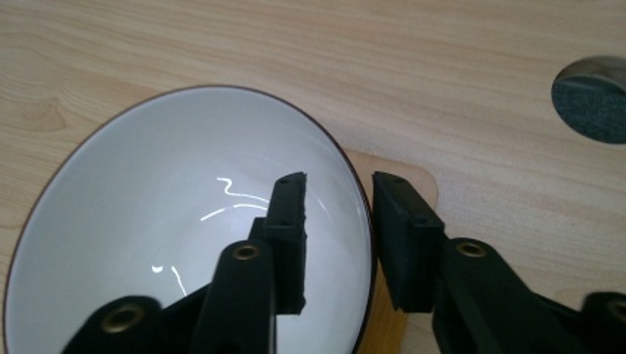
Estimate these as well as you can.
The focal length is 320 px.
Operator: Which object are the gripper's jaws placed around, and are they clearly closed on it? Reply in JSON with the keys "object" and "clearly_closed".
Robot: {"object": "white bowl with a dark rim", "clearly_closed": false}
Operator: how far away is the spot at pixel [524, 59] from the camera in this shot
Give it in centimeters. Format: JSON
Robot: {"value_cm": 17.2}
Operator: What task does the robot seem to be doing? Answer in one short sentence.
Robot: It seems to be gripping a bowl by its rim, or letting go of it.
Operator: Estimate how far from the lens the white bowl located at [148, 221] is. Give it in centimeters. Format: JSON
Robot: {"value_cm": 14.3}
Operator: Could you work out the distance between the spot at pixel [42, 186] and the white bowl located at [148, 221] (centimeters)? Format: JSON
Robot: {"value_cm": 10.9}
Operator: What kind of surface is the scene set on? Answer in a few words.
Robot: A light wood-grain tabletop
